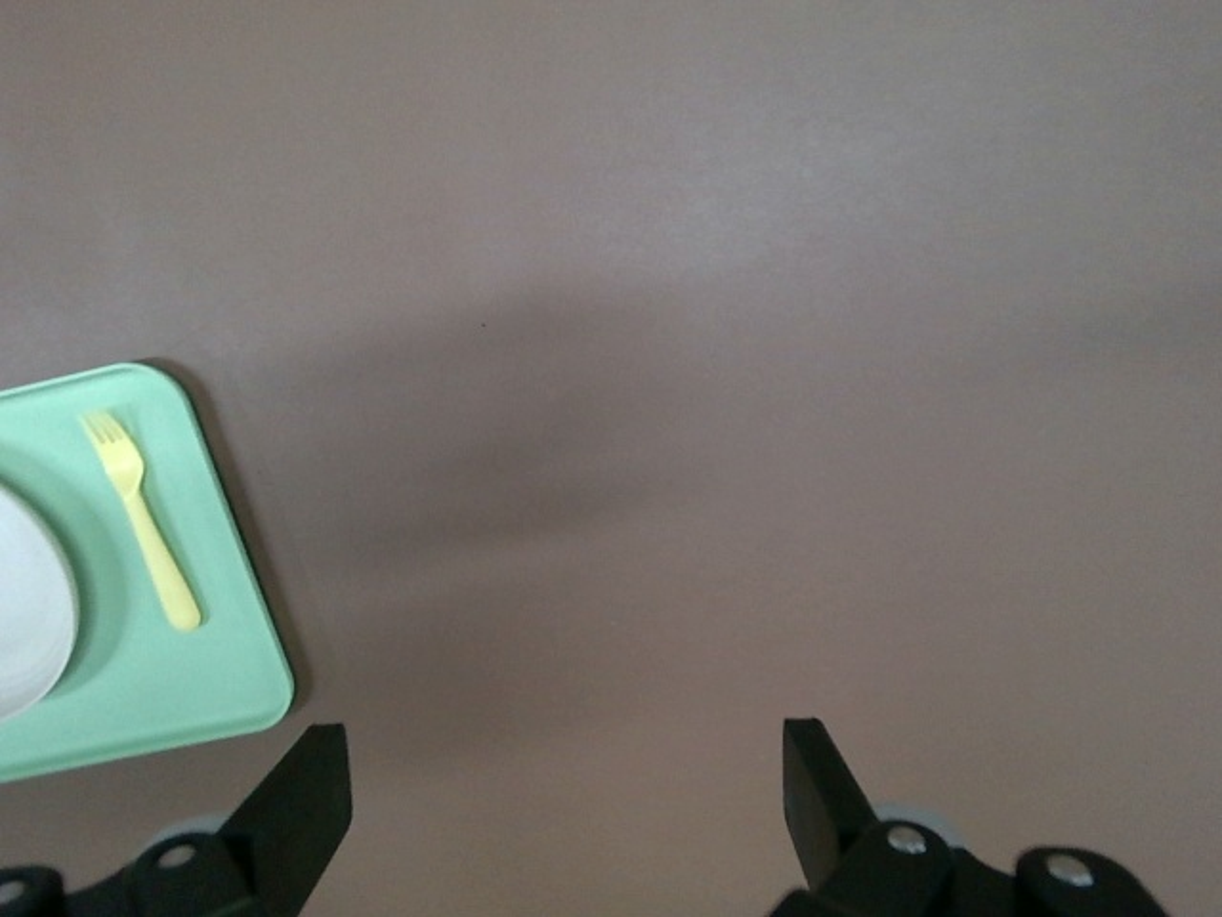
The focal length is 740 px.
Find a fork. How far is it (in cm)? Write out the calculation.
Position in the image: (144, 516)
Endpoints: (101, 414), (193, 630)
Size in pixels = √((193 - 101)² + (630 - 414)²) = 235 px
Actual size ≈ 15.5 cm
Depth = focal length × actual size / size in pixels = 740 × 15.5 / 235 = 48.8 cm
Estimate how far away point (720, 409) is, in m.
0.46
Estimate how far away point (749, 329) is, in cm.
45.1
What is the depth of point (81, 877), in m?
0.57
